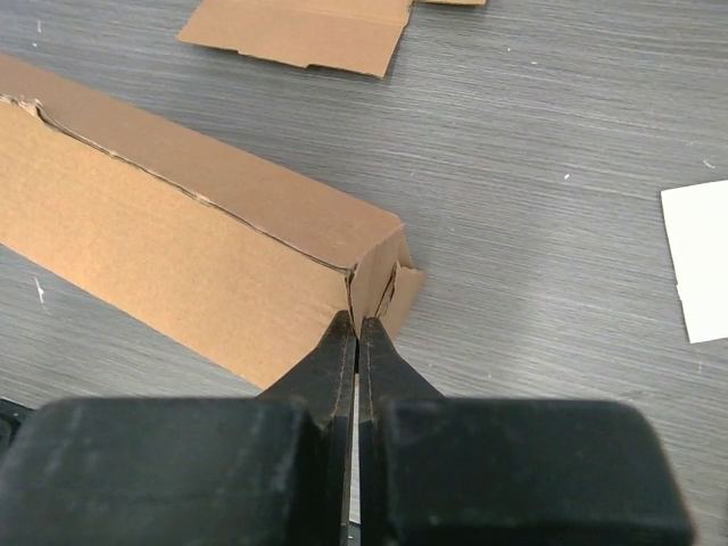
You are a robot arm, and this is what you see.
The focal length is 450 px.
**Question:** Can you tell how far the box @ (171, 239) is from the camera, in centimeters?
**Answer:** Its depth is about 17 cm.

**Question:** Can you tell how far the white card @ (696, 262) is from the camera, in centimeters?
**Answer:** Its depth is about 31 cm.

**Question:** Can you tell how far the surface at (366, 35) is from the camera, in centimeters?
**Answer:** Its depth is about 34 cm.

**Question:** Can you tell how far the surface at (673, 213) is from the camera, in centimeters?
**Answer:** Its depth is about 31 cm.

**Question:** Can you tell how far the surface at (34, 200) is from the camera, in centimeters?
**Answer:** Its depth is about 19 cm.

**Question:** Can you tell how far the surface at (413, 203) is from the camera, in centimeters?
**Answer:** Its depth is about 34 cm.

